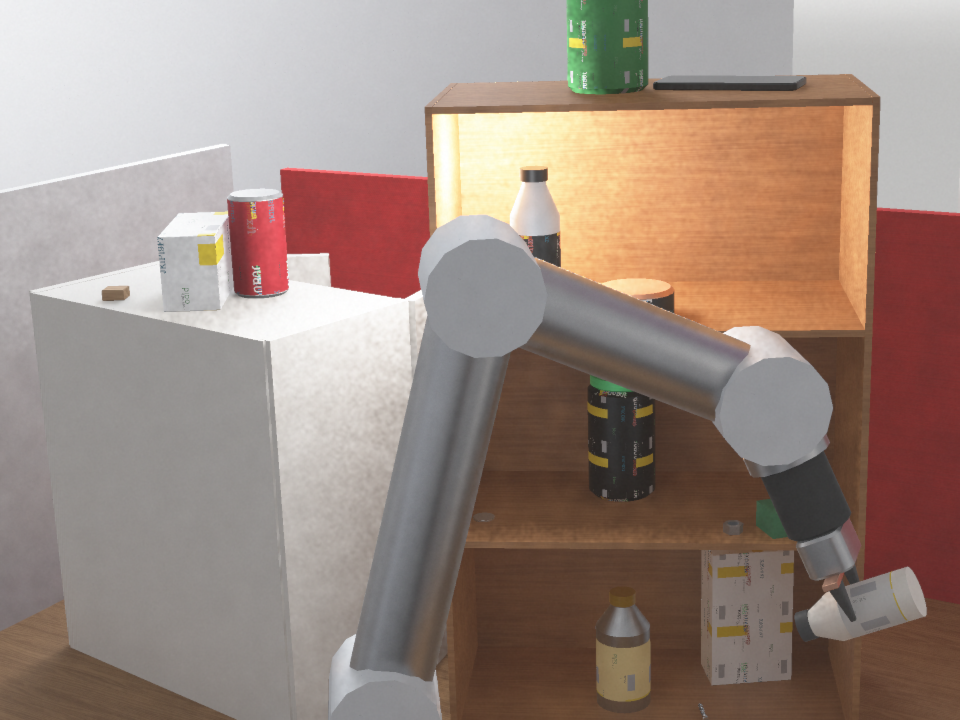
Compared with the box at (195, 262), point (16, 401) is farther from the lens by 0.47 m.
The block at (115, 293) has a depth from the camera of 1.89 m.
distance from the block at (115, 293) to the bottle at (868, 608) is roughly 0.95 m
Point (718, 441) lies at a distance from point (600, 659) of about 0.30 m.
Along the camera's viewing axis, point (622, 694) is 1.84 m out.
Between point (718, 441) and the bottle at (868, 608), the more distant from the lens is point (718, 441).
